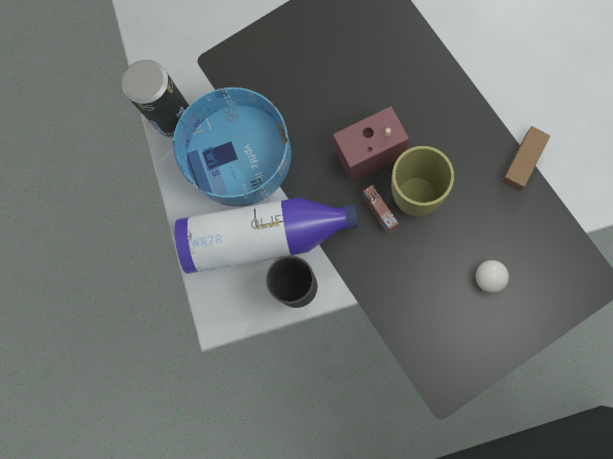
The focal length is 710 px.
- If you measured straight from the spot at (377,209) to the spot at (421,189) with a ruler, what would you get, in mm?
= 74
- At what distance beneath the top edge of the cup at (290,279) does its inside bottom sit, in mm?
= 80
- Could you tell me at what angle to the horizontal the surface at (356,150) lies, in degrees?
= 0
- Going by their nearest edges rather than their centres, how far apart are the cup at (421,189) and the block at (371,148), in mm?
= 20
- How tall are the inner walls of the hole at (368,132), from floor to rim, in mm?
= 19
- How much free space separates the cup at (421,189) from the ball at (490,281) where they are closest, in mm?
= 87
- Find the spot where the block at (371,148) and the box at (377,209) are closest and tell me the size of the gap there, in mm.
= 23
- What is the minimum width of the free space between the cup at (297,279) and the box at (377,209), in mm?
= 105
